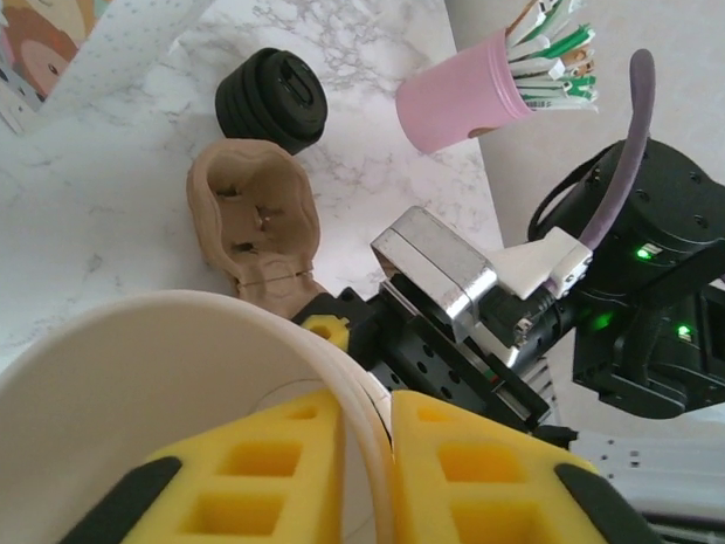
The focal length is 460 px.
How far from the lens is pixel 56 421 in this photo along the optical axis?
0.364 ft

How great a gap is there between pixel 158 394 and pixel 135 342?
0.021m

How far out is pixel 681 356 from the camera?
0.235m

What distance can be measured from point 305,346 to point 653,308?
0.674 ft

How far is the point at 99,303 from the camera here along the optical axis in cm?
30.9

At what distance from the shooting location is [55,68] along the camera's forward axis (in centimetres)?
23.2

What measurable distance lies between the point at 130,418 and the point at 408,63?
0.647 m

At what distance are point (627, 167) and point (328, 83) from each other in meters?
0.415

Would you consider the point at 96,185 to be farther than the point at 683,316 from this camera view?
Yes

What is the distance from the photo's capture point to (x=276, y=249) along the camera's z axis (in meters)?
0.391

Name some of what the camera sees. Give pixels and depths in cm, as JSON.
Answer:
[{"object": "brown cardboard carrier", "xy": [253, 219], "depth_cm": 39.2}]

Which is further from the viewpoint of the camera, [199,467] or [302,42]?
[302,42]

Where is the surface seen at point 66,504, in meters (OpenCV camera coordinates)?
(-0.078, 0.061, 0.120)

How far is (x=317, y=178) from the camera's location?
0.482 meters

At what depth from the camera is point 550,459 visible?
6.5cm

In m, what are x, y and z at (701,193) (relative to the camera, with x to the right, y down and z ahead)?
(0.145, -0.033, 0.193)

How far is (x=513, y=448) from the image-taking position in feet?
0.223

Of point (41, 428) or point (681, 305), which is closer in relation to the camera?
point (41, 428)
